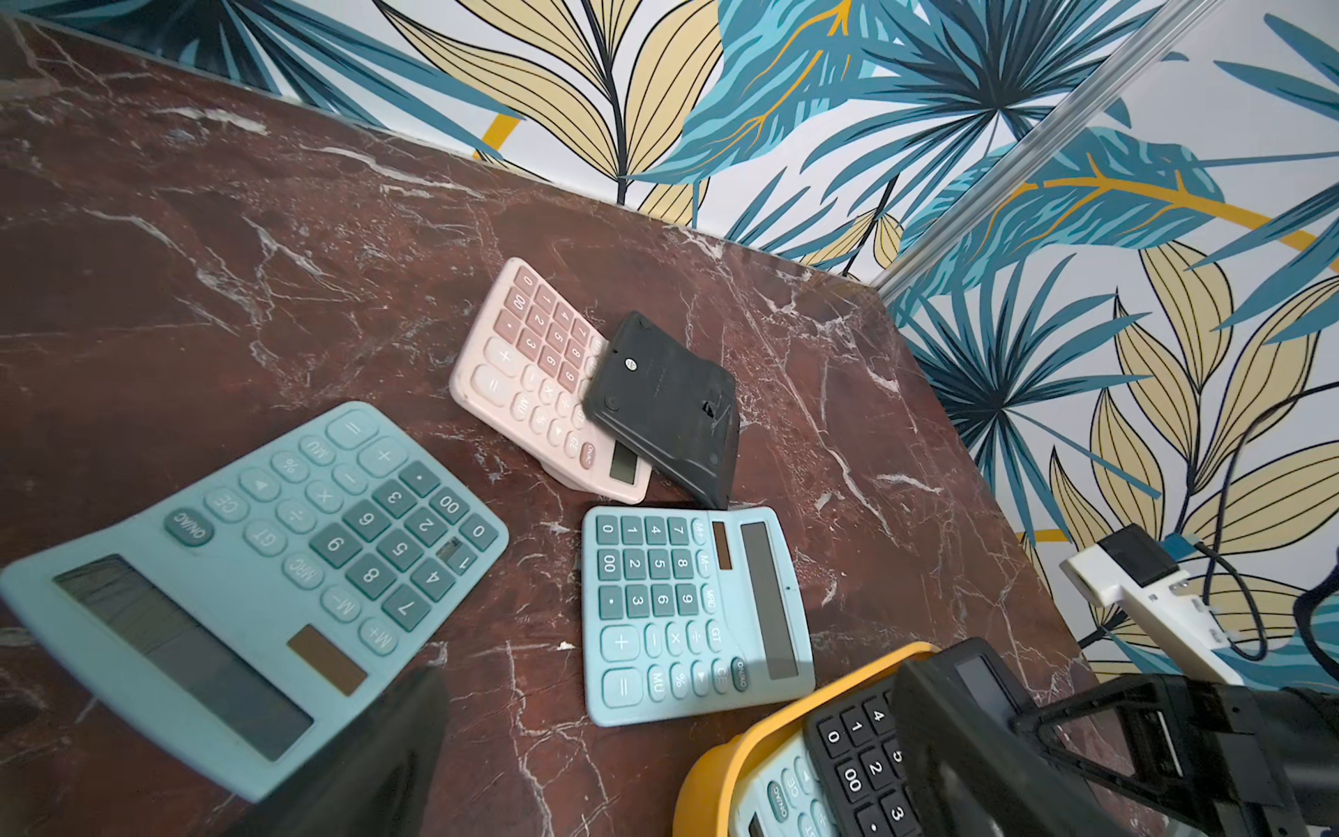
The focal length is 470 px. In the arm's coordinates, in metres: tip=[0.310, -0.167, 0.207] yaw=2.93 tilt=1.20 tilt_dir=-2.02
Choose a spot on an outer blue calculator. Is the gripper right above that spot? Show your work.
Outer blue calculator: pixel (244, 612)
Going straight down, the gripper lands at: (457, 757)
Offset right in the image: about -0.101 m
Offset up in the image: about 0.041 m
Image right, in the arm's axes = (cos(yaw), sin(yaw)) = (cos(2.93), sin(2.93)) = (-0.978, 0.210)
Image up, in the arm's axes = (-sin(yaw), cos(yaw)) = (-0.210, -0.978)
Move = offset right * image right + offset up * image up = -0.101 * (-0.978, 0.210) + 0.041 * (-0.210, -0.978) = (0.090, -0.061) m
New position = tip + move = (0.310, -0.167) + (0.090, -0.061) = (0.400, -0.228) m
Distance to move = sqrt(0.090^2 + (-0.061)^2) = 0.109 m
Lined up (within 0.02 m)? 0.109 >= 0.02, so no
